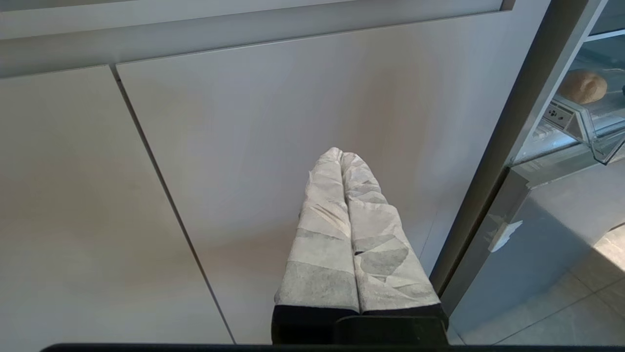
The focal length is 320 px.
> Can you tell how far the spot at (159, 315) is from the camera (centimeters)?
48.6 centimeters
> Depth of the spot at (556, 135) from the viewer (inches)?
22.9 inches
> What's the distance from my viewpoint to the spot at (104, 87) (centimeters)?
26.2 centimeters
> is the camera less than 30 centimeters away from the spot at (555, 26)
No
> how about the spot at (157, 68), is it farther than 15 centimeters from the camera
Yes
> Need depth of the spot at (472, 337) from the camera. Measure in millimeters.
1081 millimeters
